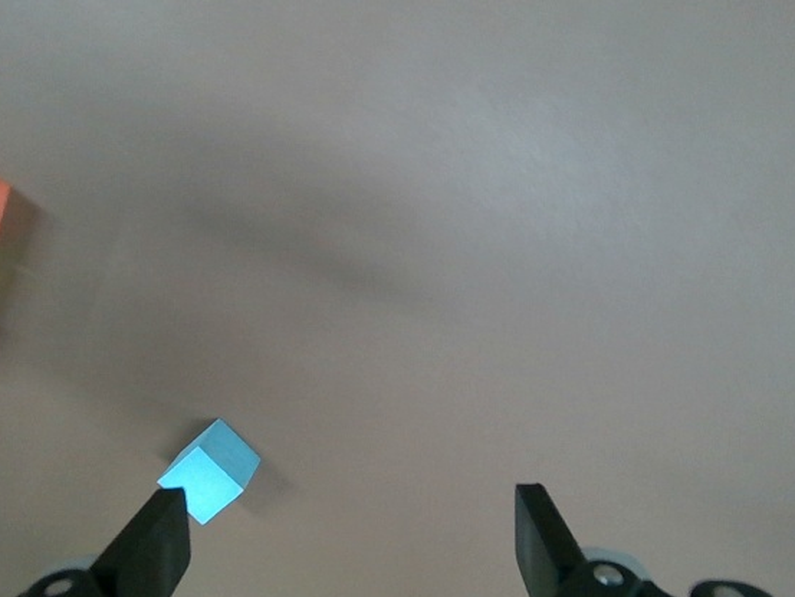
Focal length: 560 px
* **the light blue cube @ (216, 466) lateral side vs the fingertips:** left
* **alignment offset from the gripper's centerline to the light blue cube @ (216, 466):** 14.7 cm left; 14.4 cm down
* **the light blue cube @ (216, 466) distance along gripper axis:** 33.6 cm
